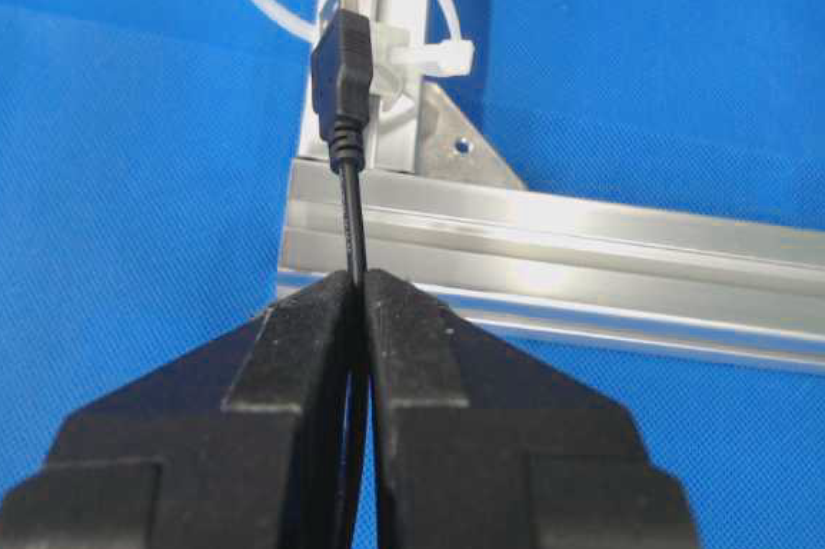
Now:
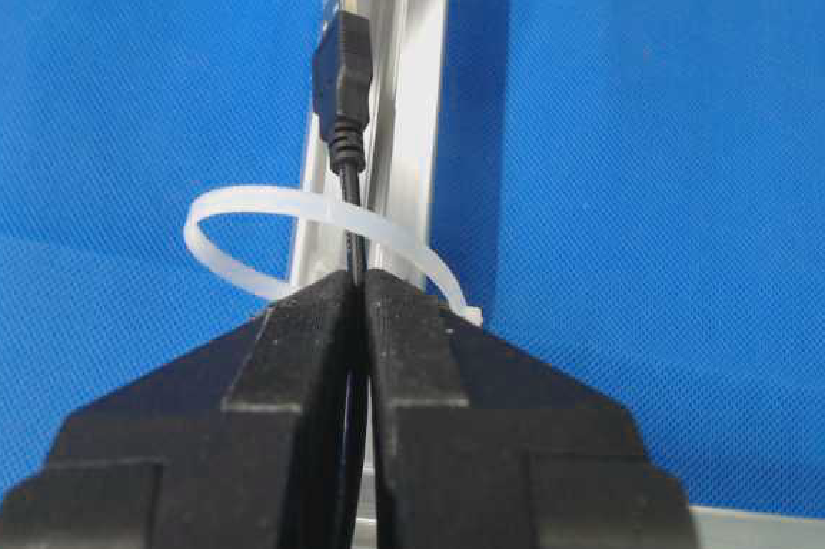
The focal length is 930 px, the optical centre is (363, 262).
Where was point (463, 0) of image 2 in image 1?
out of view
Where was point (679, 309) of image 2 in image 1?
[644, 90]
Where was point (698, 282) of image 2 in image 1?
[660, 70]
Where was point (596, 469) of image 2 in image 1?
on the gripper
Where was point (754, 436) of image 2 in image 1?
[706, 189]
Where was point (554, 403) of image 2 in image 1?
on the gripper
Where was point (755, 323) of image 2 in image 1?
[709, 103]
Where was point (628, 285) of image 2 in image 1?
[600, 71]
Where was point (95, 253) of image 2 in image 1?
[147, 35]
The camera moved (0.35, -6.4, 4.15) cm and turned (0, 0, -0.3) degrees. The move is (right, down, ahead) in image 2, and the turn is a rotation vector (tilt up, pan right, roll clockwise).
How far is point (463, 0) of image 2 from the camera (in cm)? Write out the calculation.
In image 1: out of view, so can't triangulate
Estimated depth ~ 27.1 cm
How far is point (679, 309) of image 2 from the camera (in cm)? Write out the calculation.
In image 1: (644, 90)
Lens distortion: small
With the camera's turn undone = (644, 90) rotated by (0, 0, 0.3) degrees = (645, 91)
Disparity in y = 91 - 309 = -218 px
Pixels from centre = 91 - 262 = -171 px
Depth = (focal length * move down - pixels from centre * move ahead) / disparity = (930 * (-6.4) - (-171) * 4.15) / (-218) = (-5952 - (-709.65)) / (-218) = -5242.35 / (-218) = 24.0 cm
